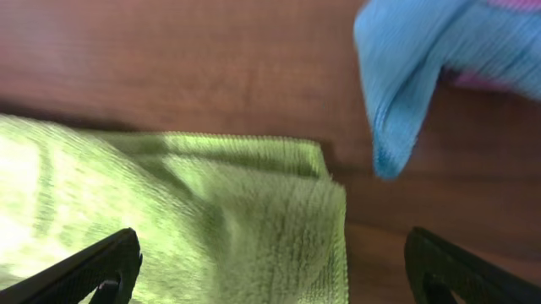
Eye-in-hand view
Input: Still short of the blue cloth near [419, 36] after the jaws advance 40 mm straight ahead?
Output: yes
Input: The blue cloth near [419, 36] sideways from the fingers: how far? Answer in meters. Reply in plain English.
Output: Taken left-right from the claw, the blue cloth near [419, 36] is located 0.071 m right.
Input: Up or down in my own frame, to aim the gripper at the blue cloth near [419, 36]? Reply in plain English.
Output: To aim directly at the blue cloth near [419, 36], the end effector must shift, in its own frame, up.
